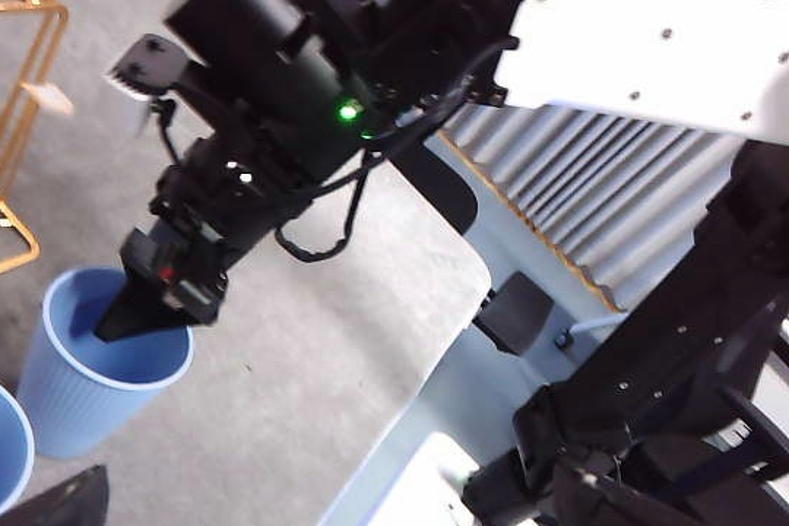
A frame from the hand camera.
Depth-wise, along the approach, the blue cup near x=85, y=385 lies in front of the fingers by 20.4 centimeters.
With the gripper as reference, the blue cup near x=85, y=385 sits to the left.
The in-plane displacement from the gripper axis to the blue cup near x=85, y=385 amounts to 12.9 centimeters to the left and 6.7 centimeters down.
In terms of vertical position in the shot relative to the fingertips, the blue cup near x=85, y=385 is further up.
